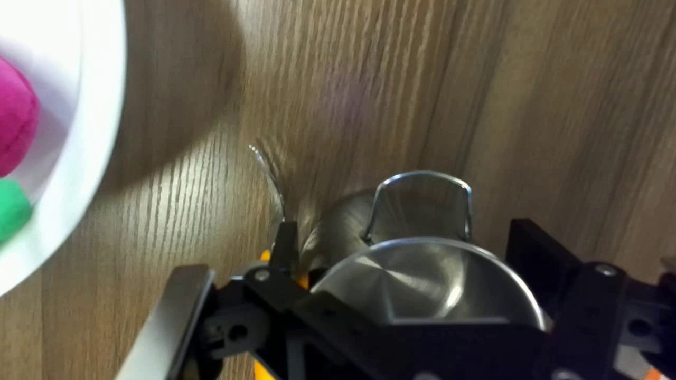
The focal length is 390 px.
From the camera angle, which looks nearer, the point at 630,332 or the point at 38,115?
the point at 630,332

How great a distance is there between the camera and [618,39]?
175mm

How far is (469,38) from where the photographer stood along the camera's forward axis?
0.174 m

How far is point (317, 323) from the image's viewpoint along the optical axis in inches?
3.45

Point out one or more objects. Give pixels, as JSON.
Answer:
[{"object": "wire handle", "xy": [422, 174]}, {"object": "silver pot", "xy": [424, 284]}]

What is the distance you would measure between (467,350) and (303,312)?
0.126 feet

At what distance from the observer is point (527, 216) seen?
0.192 m

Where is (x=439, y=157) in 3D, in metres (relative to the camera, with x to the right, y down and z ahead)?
(0.048, -0.017, 0.186)

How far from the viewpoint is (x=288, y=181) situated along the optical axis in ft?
0.621

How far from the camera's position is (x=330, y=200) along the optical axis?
191mm

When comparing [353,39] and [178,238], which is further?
[178,238]

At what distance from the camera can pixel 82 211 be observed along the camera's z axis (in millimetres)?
127

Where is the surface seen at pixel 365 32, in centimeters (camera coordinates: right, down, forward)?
(1.2, -7.1, 17.4)

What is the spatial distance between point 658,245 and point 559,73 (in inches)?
4.08

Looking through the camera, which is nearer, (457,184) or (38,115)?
(38,115)

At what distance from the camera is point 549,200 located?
0.192m

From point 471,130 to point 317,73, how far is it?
0.077 m

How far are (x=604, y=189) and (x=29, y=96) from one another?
25.5cm
